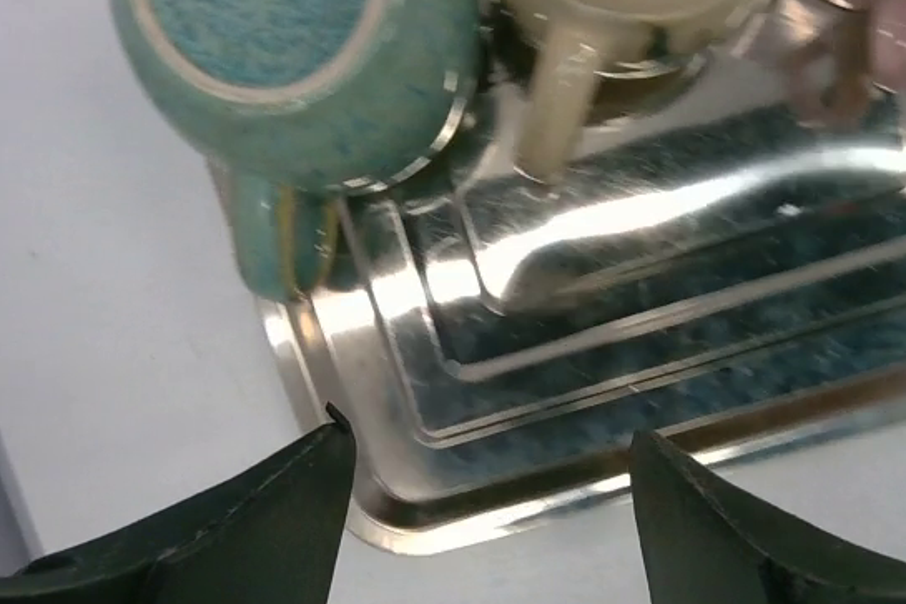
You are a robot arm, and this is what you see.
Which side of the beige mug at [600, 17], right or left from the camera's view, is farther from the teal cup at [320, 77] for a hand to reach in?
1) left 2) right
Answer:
2
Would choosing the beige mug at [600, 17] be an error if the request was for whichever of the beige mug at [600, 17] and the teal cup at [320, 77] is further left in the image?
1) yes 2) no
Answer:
1
